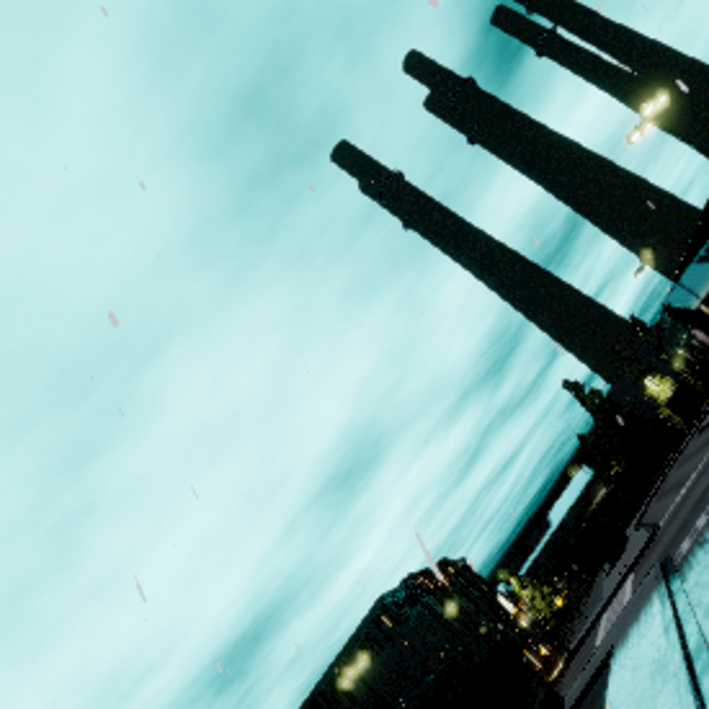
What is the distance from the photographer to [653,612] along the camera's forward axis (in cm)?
2422

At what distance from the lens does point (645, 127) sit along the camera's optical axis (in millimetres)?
32253

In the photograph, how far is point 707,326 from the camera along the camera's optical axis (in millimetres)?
61334

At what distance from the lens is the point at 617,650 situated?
26.9 m

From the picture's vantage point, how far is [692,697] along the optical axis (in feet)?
42.1

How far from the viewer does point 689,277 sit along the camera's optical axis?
200ft

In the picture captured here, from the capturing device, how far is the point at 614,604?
149ft

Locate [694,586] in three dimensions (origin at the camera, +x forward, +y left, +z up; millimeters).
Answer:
(21925, -8962, -5688)

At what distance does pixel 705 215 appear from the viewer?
6239 centimetres

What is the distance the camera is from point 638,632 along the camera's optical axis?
24.7 meters
